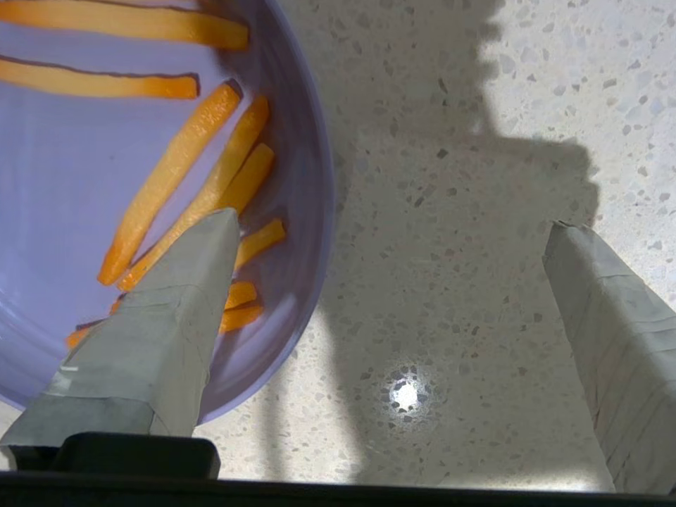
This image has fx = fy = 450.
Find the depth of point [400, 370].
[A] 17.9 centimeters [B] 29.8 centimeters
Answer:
A
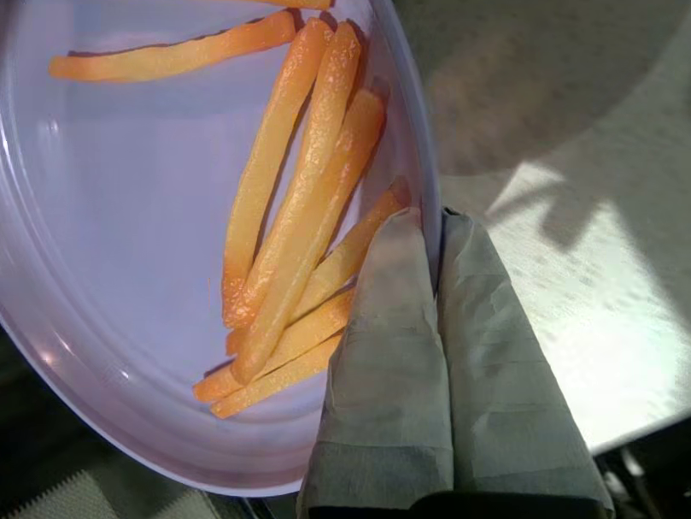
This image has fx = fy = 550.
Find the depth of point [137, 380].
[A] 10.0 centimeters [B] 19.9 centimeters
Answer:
B
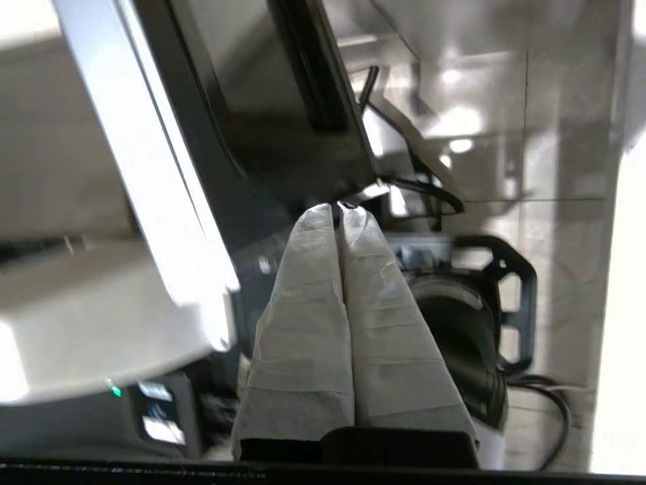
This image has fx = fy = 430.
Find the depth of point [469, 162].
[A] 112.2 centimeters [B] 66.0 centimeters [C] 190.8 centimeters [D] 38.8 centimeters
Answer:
A
